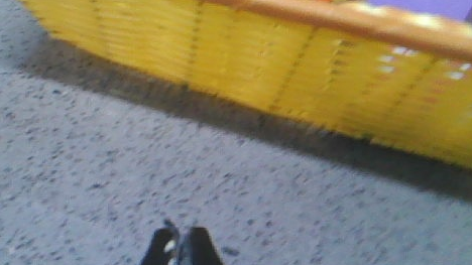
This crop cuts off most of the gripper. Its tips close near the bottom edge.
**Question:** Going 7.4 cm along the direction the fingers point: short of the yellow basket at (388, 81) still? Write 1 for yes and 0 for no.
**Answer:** 1

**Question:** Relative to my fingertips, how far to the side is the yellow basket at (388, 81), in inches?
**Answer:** Right: 3.4 in

